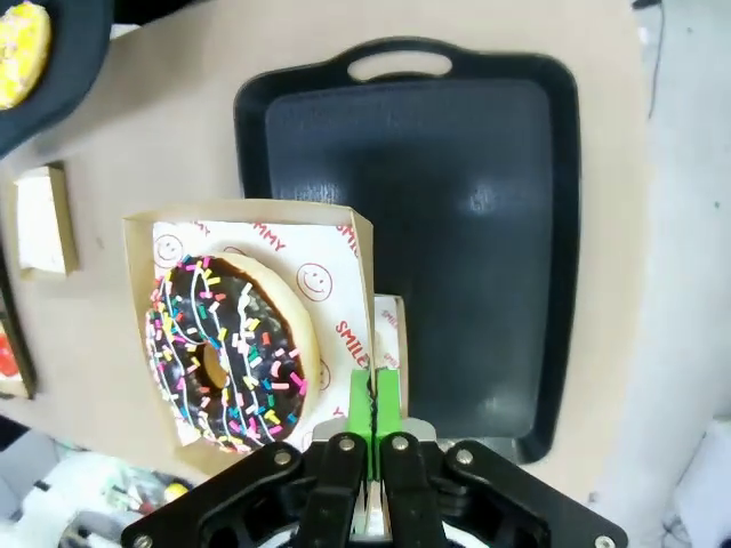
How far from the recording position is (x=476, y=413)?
0.399 meters

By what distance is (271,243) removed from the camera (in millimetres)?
161

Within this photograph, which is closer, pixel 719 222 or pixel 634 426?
pixel 719 222

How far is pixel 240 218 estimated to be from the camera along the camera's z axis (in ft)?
0.533

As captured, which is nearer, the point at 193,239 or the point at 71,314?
the point at 193,239

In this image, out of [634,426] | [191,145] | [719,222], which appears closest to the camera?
[191,145]

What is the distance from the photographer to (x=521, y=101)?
307mm

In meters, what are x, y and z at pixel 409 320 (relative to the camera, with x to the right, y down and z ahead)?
(0.040, 0.035, 0.380)

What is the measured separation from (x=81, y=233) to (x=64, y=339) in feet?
0.600

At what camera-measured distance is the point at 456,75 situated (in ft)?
1.008

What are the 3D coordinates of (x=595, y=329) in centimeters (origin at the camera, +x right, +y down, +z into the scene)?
(22.0, 4.5, 35.5)

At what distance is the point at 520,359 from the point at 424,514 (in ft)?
1.077

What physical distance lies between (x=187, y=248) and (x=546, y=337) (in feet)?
1.046

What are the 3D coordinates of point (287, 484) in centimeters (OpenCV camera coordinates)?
(-1.9, 4.9, 9.2)

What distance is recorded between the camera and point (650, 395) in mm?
1211

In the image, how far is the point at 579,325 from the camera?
35.7 centimetres

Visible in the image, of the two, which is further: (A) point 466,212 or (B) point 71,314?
(B) point 71,314

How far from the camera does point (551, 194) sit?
0.325m

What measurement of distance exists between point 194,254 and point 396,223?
0.213 meters

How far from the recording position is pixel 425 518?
0.075 m

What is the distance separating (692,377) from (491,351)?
1369 millimetres

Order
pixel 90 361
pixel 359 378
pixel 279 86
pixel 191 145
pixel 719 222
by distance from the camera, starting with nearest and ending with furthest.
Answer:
1. pixel 359 378
2. pixel 279 86
3. pixel 191 145
4. pixel 90 361
5. pixel 719 222

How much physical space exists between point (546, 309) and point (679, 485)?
70.75 inches
